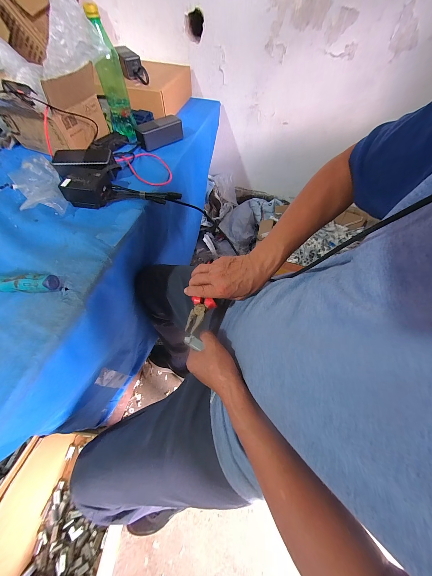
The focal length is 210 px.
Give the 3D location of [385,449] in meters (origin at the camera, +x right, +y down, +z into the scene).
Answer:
(0.129, 0.123, 0.159)

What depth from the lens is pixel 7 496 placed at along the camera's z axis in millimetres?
571

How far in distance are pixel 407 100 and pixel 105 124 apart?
0.94 meters

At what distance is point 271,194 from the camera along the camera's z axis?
1.04m

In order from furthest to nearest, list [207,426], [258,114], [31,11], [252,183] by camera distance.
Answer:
[252,183]
[258,114]
[31,11]
[207,426]

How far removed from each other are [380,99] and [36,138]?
40.72 inches

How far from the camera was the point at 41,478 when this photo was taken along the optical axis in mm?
653

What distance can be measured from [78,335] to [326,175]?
494mm

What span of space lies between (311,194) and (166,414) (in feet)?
1.48

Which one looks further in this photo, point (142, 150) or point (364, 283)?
point (142, 150)

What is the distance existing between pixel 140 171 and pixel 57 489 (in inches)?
40.17

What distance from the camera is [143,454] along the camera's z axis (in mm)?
339

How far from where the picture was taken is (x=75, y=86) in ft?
1.58

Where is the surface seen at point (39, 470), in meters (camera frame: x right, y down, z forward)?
(-0.545, 0.562, 0.644)

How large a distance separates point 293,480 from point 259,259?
28.9cm

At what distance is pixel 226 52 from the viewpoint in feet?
2.22

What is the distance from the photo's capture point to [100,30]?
0.45 metres

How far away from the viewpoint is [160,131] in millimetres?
573

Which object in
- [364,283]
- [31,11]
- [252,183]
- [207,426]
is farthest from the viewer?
[252,183]

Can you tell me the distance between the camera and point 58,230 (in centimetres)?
41.7

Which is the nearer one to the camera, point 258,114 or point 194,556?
point 194,556

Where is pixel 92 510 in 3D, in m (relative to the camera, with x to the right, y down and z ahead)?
(-0.217, 0.391, 0.367)

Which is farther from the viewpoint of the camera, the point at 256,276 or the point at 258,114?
the point at 258,114
